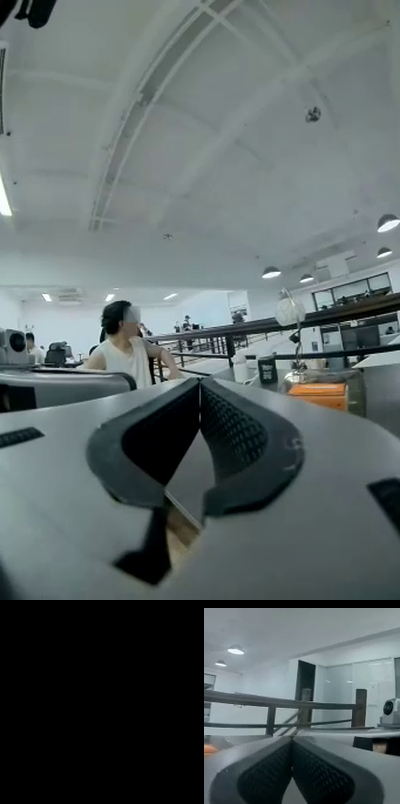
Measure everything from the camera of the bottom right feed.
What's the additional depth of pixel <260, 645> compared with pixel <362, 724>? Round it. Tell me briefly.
It's 7 feet deeper.

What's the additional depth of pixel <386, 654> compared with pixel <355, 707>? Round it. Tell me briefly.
It's 4 feet deeper.

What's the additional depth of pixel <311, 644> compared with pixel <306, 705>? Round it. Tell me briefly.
It's 5 feet deeper.

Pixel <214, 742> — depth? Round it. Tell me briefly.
It's roughly 2 feet from the lens.

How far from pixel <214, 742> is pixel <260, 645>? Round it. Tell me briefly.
~15 feet

